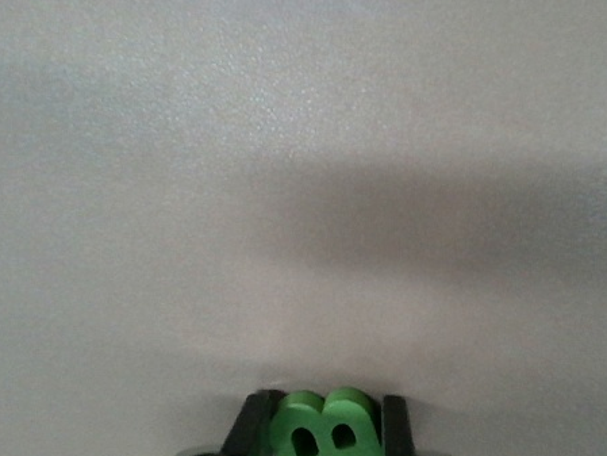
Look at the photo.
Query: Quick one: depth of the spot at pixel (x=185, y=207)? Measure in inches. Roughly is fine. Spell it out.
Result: six inches
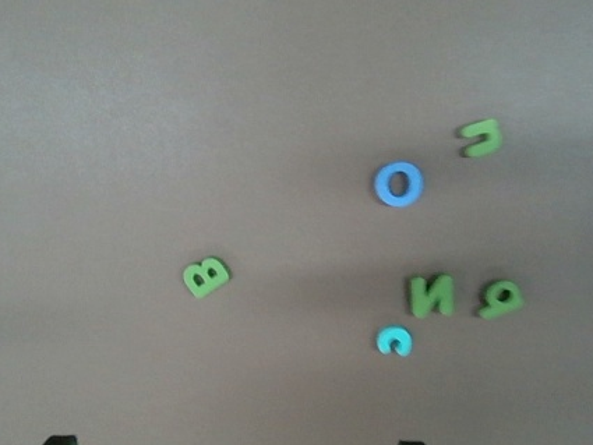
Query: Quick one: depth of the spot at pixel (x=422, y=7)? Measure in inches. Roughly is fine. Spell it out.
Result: fifteen inches
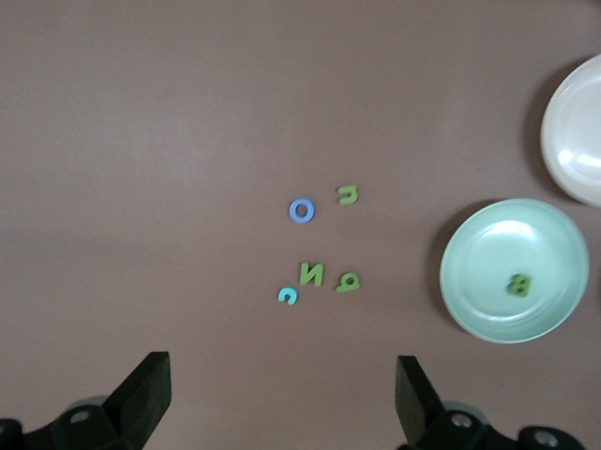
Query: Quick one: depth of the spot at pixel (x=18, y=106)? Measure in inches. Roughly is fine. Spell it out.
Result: twenty-one inches
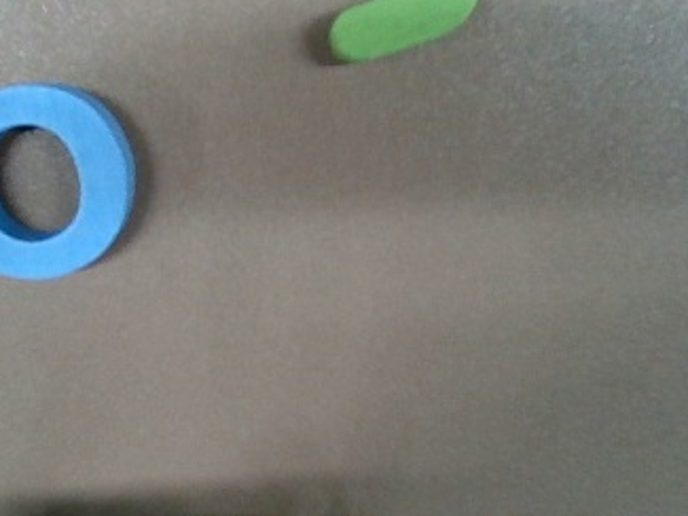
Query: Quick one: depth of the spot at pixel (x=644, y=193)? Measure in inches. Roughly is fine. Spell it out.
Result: six inches
